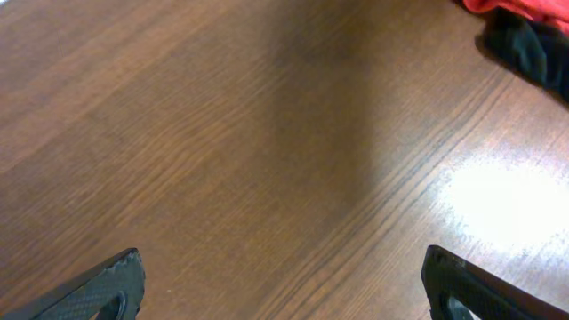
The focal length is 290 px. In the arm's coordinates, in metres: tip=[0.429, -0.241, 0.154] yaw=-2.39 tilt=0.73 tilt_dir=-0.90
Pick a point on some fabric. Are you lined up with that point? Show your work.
Fabric: pixel (524, 43)
Spot straight below the gripper: (270, 250)
Offset right in the picture ≈ 0.267 m
Offset up in the picture ≈ 0.213 m
Picture right, in the arm's axes = (cos(yaw), sin(yaw)) = (cos(-2.39), sin(-2.39)) = (-0.731, -0.683)
Picture up, in the arm's axes = (-sin(yaw), cos(yaw)) = (0.683, -0.731)
Move = offset right × picture right + offset up × picture up = 0.267 × (-0.731, -0.683) + 0.213 × (0.683, -0.731) = (-0.050, -0.338) m
Target = tip + move = (0.429, -0.241) + (-0.050, -0.338) = (0.379, -0.579) m
Distance to move = √((-0.050)² + (-0.338)²) = 0.342 m
Lined up (within 0.02 m)? 0.342 ≥ 0.02, so no
